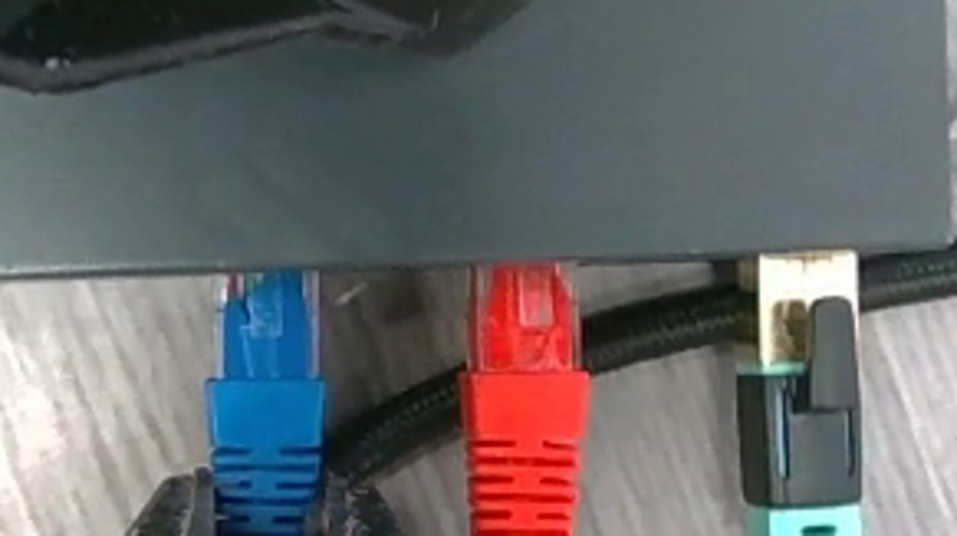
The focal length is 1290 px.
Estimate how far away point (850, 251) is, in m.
0.138
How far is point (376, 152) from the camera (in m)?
0.133
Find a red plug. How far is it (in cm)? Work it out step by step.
Location: (527, 383)
Edges: (468, 466), (580, 466)
Span in the image = 580 − 468 = 112 px
Actual span ≈ 1.2 cm
Distance from the camera = focal length × actual span ÷ span in the image = 1290 × 1.2 ÷ 112 = 13.8 cm
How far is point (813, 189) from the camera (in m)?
0.135
